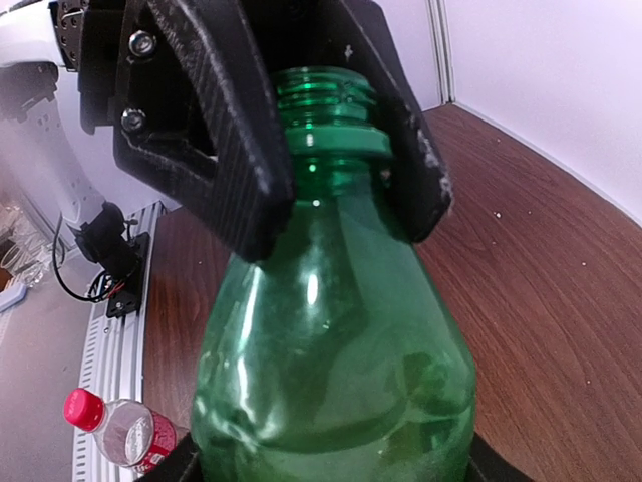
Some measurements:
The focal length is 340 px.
Q1. how far apart the spot at 478,449 and the spot at 618,314
Give it in mm. Use a full sentence.
A1. The spot at 478,449 and the spot at 618,314 are 360 mm apart.

Q2. Please tell me the depth of the spot at 156,220 as seen from the camera. Give it in mm. Use a full sentence.
A2. The camera is separated from the spot at 156,220 by 652 mm.

Q3. Work out how far the spot at 618,314 is from the camera's viewpoint. Give it in mm. Use a full sentence.
A3. The spot at 618,314 is at a depth of 274 mm.

Q4. What's farther from the viewpoint: the spot at 81,95 or the spot at 196,283? Use a full sentence.
A4. Depth comparison of the spot at 81,95 and the spot at 196,283: the farther is the spot at 196,283.

Q5. Tell me how far into the scene the spot at 491,124 sits, measured from the camera. Give it in mm. Use a full sentence.
A5. The spot at 491,124 is at a depth of 608 mm.

